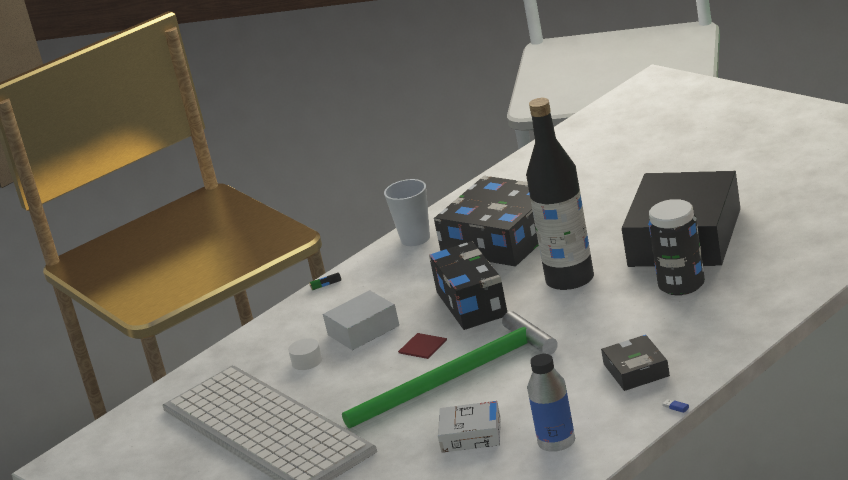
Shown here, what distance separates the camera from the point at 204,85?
19.479 feet

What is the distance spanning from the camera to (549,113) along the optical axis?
2.988 m

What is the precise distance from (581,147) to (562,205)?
19.82 inches

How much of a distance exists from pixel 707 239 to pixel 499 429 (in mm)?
497

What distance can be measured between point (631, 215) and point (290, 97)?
2.740 m

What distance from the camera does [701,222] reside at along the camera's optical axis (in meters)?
3.057

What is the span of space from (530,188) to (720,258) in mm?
309

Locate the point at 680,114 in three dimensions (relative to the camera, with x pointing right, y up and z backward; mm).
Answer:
(450, 220, -3555)

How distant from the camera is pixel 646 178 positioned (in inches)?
126.59

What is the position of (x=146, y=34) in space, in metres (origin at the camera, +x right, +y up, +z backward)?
(-0.553, 0.410, -4.038)

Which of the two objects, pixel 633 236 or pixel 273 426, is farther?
pixel 633 236

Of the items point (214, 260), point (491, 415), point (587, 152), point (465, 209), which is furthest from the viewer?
point (214, 260)

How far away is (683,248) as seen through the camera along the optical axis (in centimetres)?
297.4

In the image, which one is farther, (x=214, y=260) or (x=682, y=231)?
(x=214, y=260)

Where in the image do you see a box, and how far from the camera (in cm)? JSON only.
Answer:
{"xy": [469, 426], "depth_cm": 276.2}

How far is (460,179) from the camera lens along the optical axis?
5086 mm

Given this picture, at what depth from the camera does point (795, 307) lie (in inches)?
115.30

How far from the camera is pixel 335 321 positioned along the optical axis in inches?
120.56

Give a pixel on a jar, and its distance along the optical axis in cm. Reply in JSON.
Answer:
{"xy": [676, 247], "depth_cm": 297.2}
